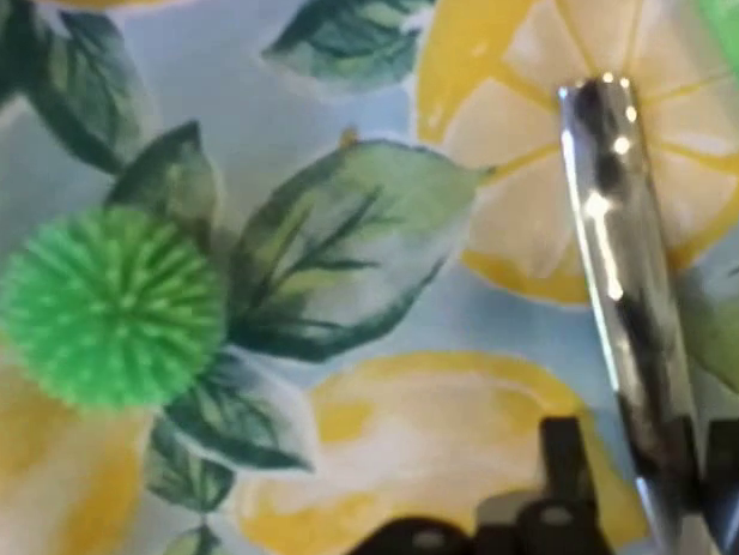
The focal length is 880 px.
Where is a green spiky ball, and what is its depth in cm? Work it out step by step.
Location: (108, 309)
Edge pixels: (108, 209), (108, 409)
Size in pixels = 409 − 209 = 200 px
Real size ≈ 3.9 cm
Distance = focal length × real size / size in pixels = 880 × 3.9 / 200 = 17.2 cm
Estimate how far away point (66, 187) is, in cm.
17.5
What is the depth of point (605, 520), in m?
0.189
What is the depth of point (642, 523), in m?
0.189
